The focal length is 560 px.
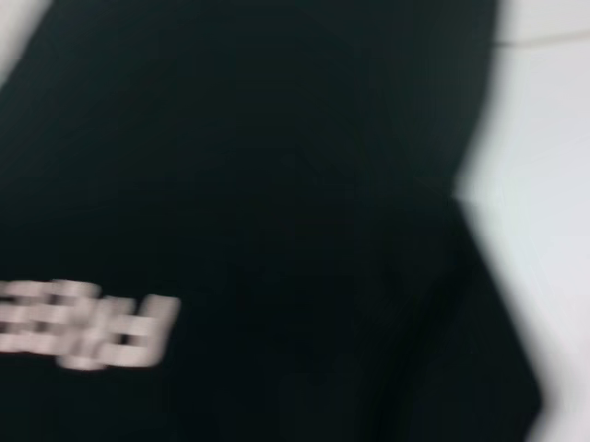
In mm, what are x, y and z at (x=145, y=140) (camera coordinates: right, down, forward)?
(-125, -66, 449)

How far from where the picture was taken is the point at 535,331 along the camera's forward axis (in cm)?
26.0

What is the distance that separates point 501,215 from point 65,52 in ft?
1.537

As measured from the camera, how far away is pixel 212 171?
1.306 feet

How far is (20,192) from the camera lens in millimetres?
480

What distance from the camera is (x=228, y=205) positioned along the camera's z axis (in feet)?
1.231

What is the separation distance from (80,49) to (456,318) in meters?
0.463

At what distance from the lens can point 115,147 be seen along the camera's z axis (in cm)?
45.9

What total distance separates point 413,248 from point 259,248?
0.097 m

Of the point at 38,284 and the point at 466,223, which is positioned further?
the point at 38,284

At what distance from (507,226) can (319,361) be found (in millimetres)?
120

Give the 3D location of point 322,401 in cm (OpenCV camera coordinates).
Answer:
(1.1, 9.1, 28.4)

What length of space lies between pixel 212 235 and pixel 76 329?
0.362ft

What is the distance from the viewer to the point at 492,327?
268 millimetres

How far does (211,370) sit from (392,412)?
0.349 ft

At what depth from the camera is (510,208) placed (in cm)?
29.2

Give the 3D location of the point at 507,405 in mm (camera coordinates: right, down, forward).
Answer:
(92, 82, 251)

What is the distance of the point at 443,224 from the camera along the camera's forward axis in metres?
0.303

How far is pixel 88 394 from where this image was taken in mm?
344

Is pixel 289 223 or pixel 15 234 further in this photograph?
pixel 15 234

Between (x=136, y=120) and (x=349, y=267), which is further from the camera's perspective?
(x=136, y=120)
